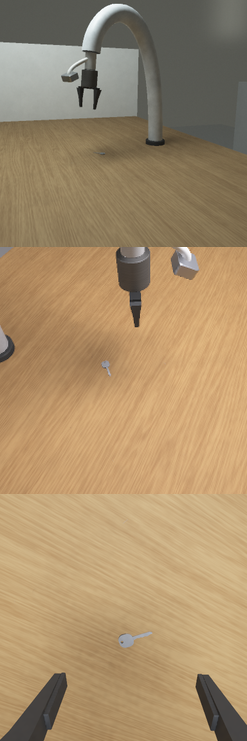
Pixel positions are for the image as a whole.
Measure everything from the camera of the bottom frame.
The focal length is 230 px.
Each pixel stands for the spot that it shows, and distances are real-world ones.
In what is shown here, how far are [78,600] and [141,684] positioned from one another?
0.16 metres

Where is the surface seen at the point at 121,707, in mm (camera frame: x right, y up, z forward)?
(-4, -149, 376)

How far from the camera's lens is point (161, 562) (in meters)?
0.29

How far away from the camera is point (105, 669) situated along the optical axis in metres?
0.35

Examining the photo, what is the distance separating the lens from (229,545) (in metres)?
0.28

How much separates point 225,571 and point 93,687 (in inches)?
10.16

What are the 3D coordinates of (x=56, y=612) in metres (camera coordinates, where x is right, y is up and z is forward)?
(-0.091, 0.007, 0.315)

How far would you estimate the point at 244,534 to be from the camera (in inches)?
10.80

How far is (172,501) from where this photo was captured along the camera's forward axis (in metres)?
0.26

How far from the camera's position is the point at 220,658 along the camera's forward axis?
0.34 metres

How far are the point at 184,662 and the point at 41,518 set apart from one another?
27.4cm

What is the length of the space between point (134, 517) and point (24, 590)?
16.9 centimetres

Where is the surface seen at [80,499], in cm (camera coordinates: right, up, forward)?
(-4.9, 13.5, 26.4)

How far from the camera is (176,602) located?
0.31 m

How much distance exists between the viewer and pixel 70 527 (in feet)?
0.90

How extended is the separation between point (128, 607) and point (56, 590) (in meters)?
0.10

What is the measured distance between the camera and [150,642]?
13.03 inches
